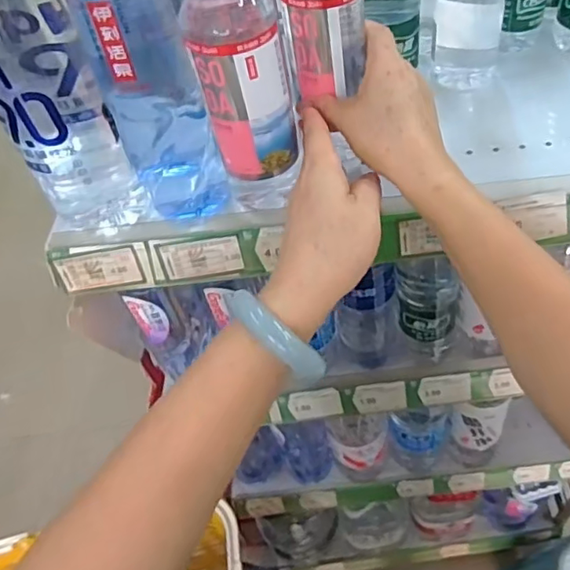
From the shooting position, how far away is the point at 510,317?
13.05 inches

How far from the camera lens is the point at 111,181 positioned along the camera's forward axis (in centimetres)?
40.0

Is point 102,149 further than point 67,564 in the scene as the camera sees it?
Yes

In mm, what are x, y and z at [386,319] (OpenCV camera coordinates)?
(113, 34, 602)

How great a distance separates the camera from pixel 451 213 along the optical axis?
12.77 inches

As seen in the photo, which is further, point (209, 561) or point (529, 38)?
point (209, 561)

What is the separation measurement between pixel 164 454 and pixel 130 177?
0.197m

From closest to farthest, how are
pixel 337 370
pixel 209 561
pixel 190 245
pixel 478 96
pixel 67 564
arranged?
pixel 67 564 → pixel 190 245 → pixel 478 96 → pixel 337 370 → pixel 209 561

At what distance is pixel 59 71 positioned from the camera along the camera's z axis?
1.108 feet

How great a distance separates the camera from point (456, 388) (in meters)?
0.627

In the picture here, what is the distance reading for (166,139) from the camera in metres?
0.392

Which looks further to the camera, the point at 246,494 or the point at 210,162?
the point at 246,494

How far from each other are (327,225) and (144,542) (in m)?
0.172

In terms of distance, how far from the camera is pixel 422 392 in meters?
0.636

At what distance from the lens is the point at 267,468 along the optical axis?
945 millimetres

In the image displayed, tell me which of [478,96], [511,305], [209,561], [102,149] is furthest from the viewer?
[209,561]

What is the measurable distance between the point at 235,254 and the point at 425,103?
0.596 feet

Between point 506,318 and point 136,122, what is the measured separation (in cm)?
27.3

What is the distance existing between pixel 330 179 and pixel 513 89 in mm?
275

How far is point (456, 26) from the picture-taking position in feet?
1.485

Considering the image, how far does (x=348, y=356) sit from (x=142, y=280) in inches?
10.73

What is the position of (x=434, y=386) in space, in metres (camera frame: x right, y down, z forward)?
(0.172, 0.111, 0.630)

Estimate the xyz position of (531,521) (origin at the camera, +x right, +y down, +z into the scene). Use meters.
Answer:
(0.530, 0.492, 1.205)
